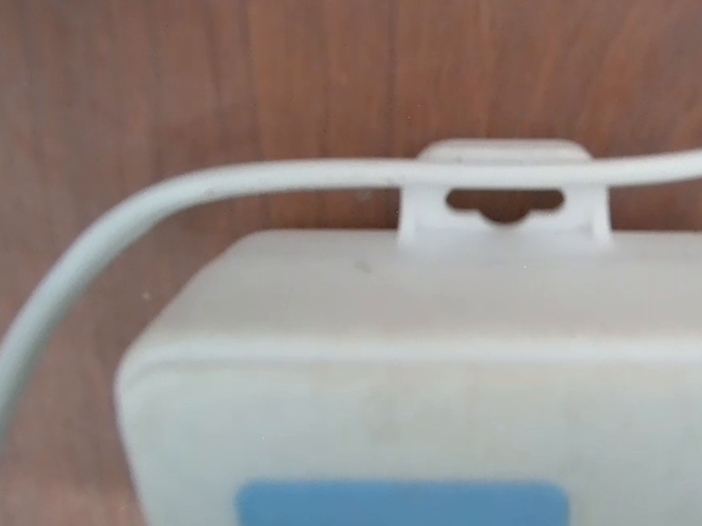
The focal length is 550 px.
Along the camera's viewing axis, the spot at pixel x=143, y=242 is 0.088 meters out.
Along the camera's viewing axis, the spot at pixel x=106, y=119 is 0.081 meters out.
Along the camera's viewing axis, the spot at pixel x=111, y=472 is 0.111 meters out.
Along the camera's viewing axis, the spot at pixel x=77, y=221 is 0.089 meters out.
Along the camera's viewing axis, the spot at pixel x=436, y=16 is 0.065 meters out.
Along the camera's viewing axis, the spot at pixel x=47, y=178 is 0.087 meters out.
